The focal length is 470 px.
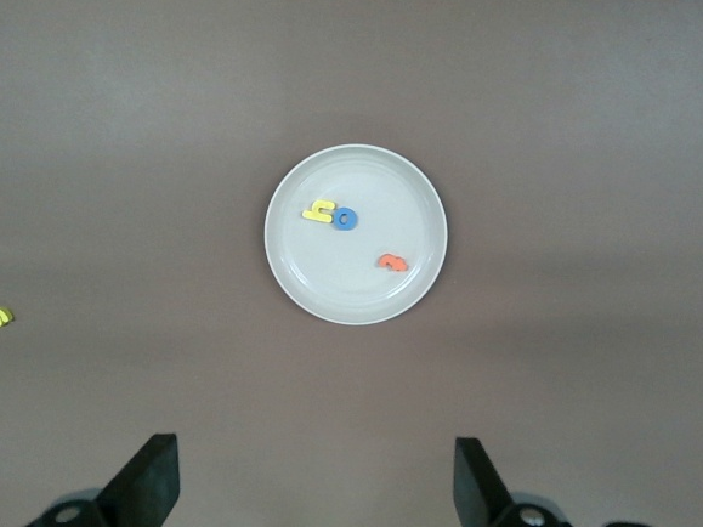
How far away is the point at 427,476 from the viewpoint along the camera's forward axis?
23.53 inches

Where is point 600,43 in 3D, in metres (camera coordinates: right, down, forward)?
(0.255, -0.226, 0.484)

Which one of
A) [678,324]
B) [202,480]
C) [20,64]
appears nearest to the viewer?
[20,64]

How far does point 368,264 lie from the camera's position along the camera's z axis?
0.538 meters

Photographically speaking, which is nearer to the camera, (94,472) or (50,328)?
(50,328)

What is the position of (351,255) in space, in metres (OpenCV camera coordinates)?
(0.000, -0.009, 0.536)

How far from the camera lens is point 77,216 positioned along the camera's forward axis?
1.772 ft

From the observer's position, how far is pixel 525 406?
572 mm

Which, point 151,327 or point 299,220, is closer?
point 299,220

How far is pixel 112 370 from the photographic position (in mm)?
581

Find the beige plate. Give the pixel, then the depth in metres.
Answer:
(420, 202), 0.515 metres

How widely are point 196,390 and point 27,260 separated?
9.93 inches

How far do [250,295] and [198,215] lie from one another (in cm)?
10.9

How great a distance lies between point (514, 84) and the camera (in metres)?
0.495

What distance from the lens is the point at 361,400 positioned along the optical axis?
578 millimetres

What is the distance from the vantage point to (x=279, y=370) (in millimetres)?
573

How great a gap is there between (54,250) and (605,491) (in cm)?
74.6

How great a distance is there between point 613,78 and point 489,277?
24.3 centimetres
